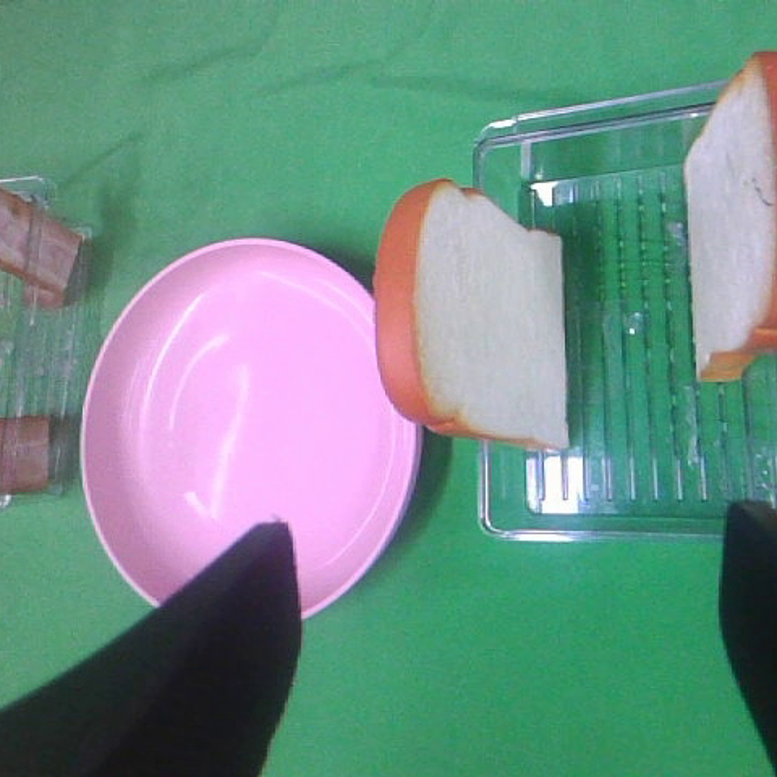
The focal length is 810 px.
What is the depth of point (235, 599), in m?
0.094
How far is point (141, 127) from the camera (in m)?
0.527
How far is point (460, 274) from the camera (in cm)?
31.6
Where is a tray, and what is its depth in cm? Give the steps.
Location: (669, 445)
Endpoints: (599, 102), (641, 537)
Size in pixels = √((641 − 599)² + (537 − 102)²) = 437 px
True size ≈ 21.1 cm
Distance = focal length × true size / size in pixels = 810 × 21.1 / 437 = 39.1 cm
